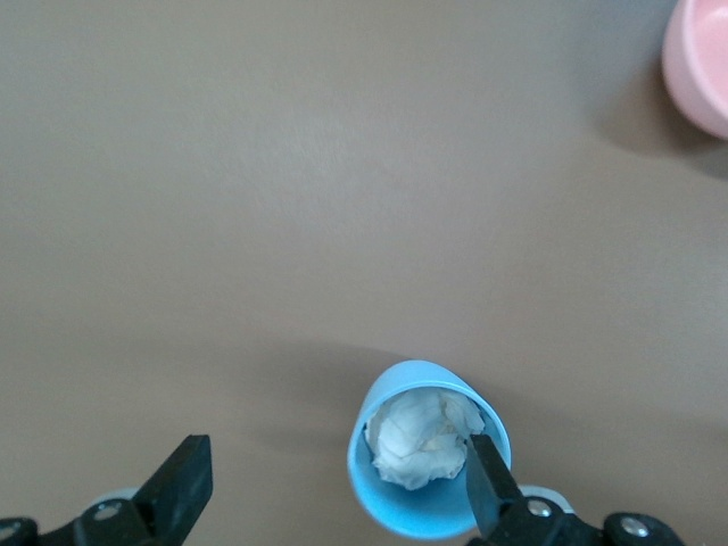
Measure the straight-line distance from the crumpled white wad near (421, 437) to pixel (464, 124). In inches, please. Tell me briefly.
8.3 inches

What's the camera's distance to the crumpled white wad near (421, 437)? In inches, please. Answer in a sentence.
Its depth is about 10.2 inches.

Estimate the camera's range to pixel (40, 250). In inches, please. Tell me briefly.
About 12.5 inches.

